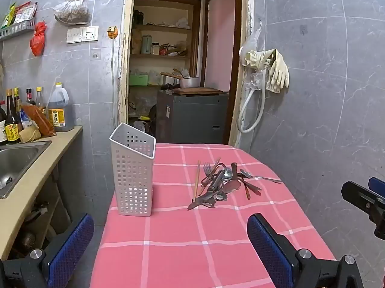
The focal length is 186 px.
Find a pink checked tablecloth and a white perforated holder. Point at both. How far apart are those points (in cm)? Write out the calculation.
Pink checked tablecloth: at (189, 253), depth ≈ 28.4 cm
White perforated holder: at (133, 173), depth ≈ 32.7 cm
Difference across the image ≈ 16.5 cm
Depth difference = 32.7 − 28.4 = 4.3 cm
Total distance = √(difference across the image² + depth difference²) = √(16.5² + 4.3²) = 17.1 cm
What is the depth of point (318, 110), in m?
0.62
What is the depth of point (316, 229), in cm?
63.1
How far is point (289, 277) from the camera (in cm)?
5.3
